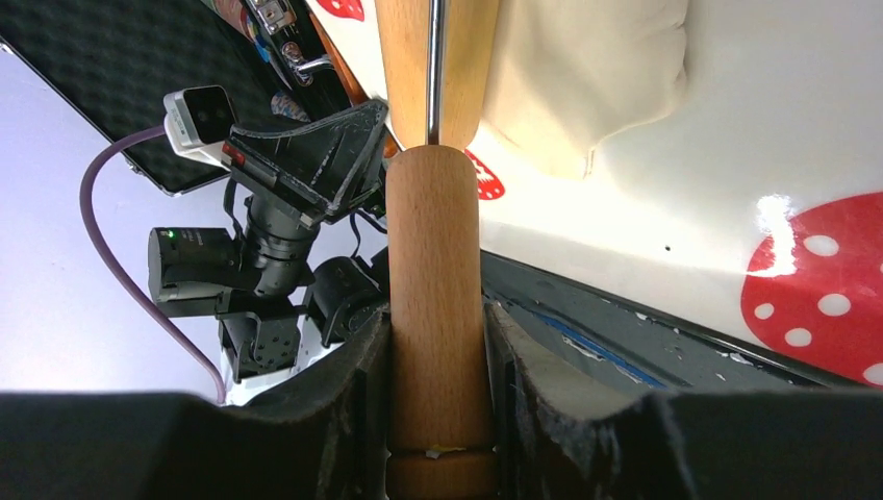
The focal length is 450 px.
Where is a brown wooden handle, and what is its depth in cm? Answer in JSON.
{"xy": [439, 417], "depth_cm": 10.7}
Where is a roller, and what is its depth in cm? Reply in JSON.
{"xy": [443, 460], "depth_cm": 10.1}
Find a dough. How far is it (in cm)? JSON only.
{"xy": [586, 80], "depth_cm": 13.9}
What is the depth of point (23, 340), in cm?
61.6
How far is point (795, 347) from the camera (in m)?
0.139
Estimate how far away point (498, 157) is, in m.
0.230
